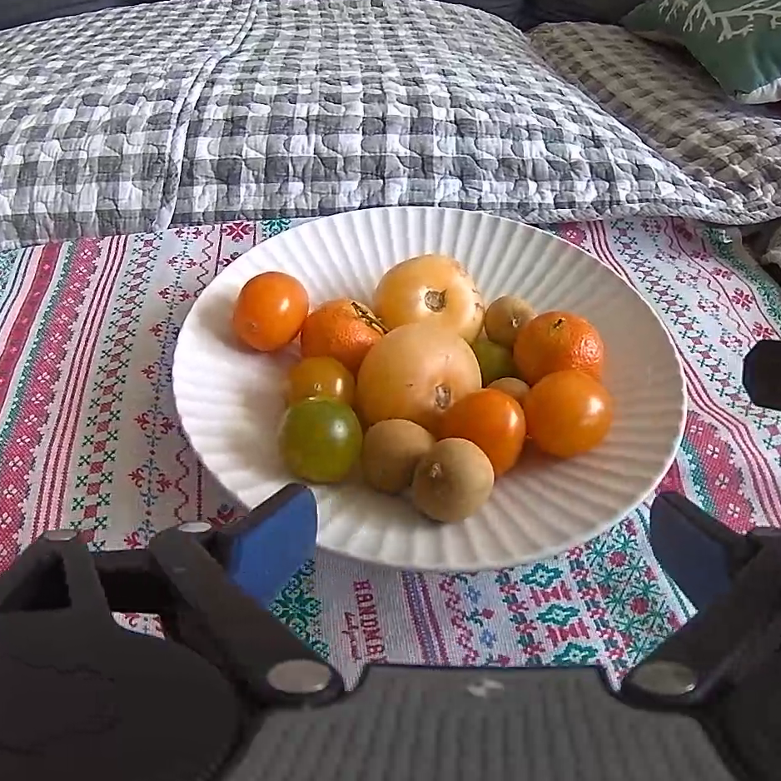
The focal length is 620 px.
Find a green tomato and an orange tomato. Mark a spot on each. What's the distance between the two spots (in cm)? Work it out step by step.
Green tomato: at (319, 436), depth: about 20.3 cm
Orange tomato: at (268, 312), depth: about 24.5 cm
Gap across the image: about 5.6 cm
Depth gap = 24.5 - 20.3 = 4.2 cm
Straight-line distance = sqrt(gap across the image^2 + depth gap^2) = sqrt(5.6^2 + 4.2^2) = 7.0 cm
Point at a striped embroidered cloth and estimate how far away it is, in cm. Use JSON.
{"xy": [4, 399], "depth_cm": 23.8}
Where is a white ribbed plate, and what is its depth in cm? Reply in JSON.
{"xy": [545, 507], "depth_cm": 21.2}
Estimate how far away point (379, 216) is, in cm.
32.4
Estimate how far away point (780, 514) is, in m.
0.258
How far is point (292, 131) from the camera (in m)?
0.370
